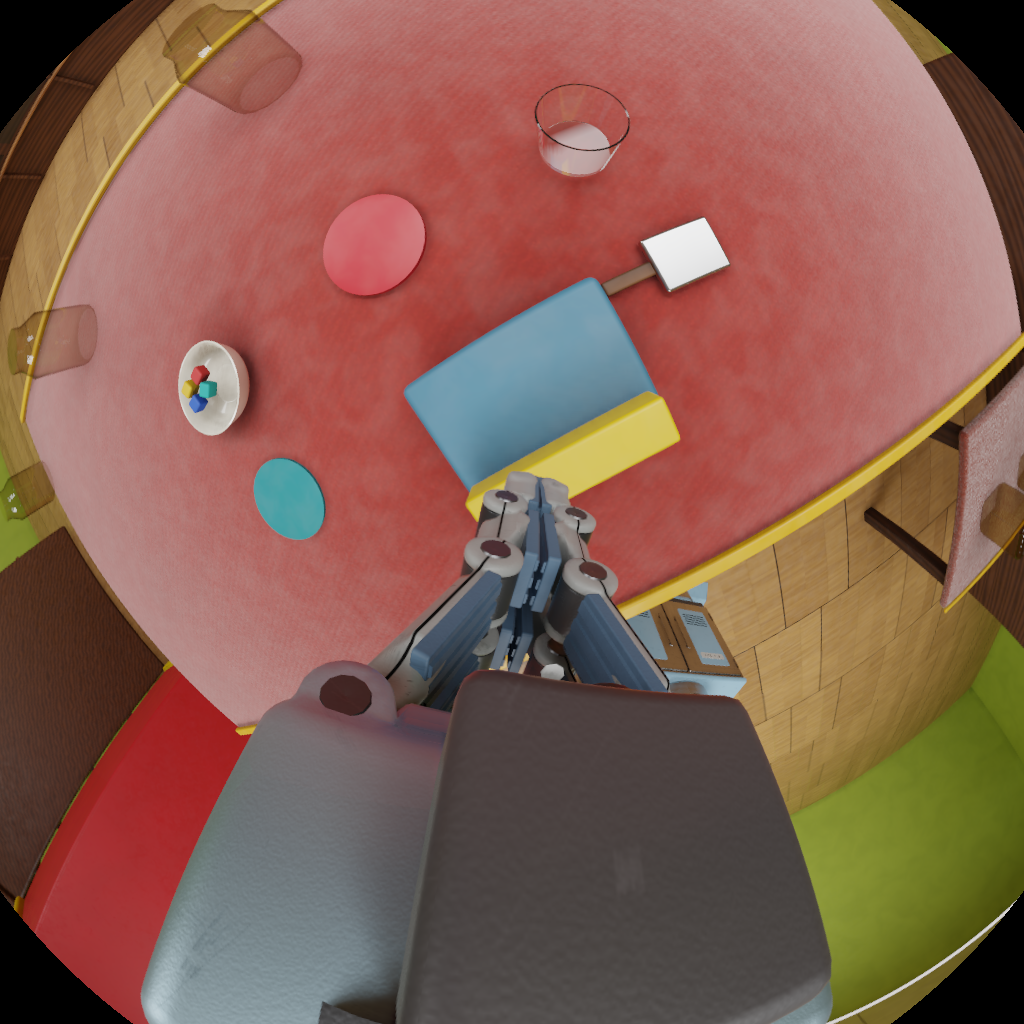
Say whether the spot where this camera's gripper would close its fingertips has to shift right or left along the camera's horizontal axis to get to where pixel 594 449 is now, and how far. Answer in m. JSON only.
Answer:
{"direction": "right", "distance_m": 0.058}

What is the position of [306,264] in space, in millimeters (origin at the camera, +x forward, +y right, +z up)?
(334, -237, 285)

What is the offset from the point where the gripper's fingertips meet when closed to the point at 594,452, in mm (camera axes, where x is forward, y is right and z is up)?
(138, 58, 59)

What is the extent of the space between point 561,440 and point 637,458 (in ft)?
0.209

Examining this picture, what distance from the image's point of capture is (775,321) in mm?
335

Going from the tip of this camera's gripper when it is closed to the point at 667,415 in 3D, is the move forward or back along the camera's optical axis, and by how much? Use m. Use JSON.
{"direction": "forward", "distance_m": 0.122}

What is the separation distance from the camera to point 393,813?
3.3 centimetres

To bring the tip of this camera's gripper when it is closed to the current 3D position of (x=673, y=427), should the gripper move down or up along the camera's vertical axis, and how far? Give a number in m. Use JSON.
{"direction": "up", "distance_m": 0.079}

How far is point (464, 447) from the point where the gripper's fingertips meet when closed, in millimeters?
211

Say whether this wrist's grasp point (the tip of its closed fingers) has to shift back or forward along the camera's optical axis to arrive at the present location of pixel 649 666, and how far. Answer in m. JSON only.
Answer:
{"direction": "back", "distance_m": 0.080}

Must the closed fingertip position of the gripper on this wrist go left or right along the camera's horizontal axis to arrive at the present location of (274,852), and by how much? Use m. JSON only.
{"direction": "left", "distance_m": 0.029}

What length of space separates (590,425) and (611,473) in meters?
0.043

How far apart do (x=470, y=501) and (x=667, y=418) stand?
0.557ft

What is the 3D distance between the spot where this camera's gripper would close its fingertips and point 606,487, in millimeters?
309

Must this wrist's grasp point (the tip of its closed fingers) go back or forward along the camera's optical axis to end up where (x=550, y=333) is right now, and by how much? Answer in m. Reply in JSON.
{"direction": "forward", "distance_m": 0.146}

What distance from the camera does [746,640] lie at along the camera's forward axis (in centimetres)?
155.3

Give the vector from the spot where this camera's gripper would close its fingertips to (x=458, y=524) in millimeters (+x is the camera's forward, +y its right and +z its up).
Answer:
(317, -70, -2)

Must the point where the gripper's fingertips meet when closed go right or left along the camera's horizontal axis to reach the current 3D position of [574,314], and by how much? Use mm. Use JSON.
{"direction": "right", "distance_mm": 47}

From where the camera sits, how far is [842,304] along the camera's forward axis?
0.309m

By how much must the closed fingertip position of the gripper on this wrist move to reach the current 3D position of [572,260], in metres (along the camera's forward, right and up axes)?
(0.182, 0.057, 0.270)
